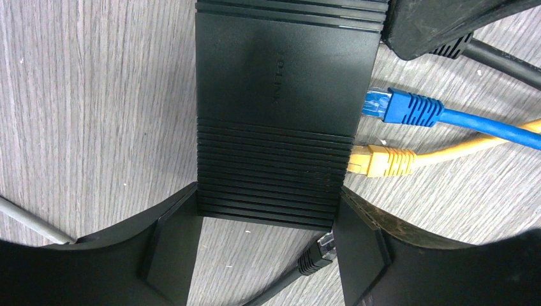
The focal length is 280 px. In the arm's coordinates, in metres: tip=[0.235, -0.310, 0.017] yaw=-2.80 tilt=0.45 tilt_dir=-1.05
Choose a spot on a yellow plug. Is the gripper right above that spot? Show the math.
Yellow plug: pixel (376, 162)
Where the gripper would land: (264, 187)
Offset right in the image ≈ 0.053 m
Offset up in the image ≈ 0.024 m
Image right, in the arm's axes = (cos(yaw), sin(yaw)) = (cos(-2.80), sin(-2.80)) = (-0.942, -0.335)
Image up, in the arm's axes = (-sin(yaw), cos(yaw)) = (0.335, -0.942)
Move = offset right · image right + offset up · image up = 0.053 · (-0.942, -0.335) + 0.024 · (0.335, -0.942) = (-0.042, -0.040) m
Goal = tip + move = (0.235, -0.310) + (-0.042, -0.040) = (0.193, -0.350) m
Distance to move = √((-0.042)² + (-0.040)²) = 0.058 m
Lined up (within 0.02 m)? 0.058 ≥ 0.02, so no
